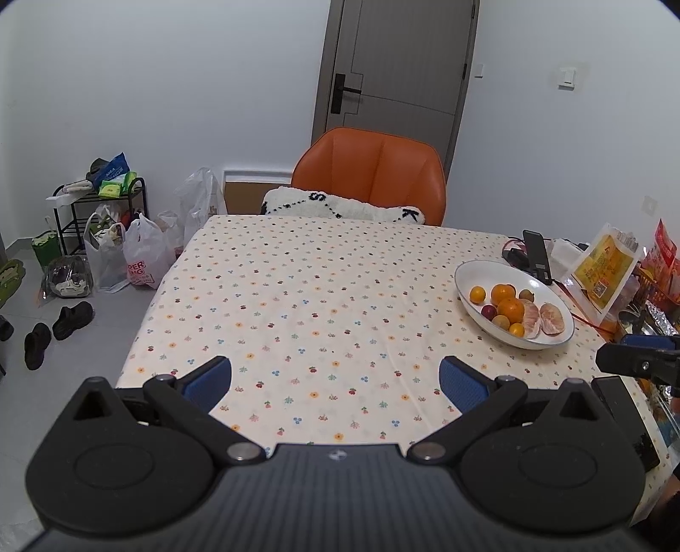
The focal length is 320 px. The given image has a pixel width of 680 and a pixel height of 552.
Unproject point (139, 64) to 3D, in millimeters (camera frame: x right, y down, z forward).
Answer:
(-1109, -1228, 1183)

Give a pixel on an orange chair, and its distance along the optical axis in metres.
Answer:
(370, 174), 0.959 metres

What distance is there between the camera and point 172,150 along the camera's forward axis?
1529mm

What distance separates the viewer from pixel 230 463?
0.183 ft

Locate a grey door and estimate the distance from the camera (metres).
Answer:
(400, 77), 1.495 metres

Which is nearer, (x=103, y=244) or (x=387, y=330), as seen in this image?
(x=387, y=330)

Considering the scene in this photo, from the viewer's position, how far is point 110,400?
6.8 cm

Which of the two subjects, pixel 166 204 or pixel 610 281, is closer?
pixel 610 281

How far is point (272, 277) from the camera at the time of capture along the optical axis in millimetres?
438

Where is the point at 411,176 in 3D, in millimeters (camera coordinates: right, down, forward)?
(223, -327, 905)

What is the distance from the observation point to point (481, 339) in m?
0.382

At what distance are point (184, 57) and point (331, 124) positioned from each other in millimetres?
942

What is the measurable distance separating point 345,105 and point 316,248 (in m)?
1.393

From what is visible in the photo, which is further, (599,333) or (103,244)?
(103,244)

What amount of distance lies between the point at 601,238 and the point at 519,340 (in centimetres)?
38.9

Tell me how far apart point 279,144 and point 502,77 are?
1288mm

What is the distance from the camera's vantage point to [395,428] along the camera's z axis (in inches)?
10.37

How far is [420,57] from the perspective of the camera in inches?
56.24

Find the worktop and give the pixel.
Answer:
(306, 297)

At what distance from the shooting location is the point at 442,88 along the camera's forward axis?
5.095ft
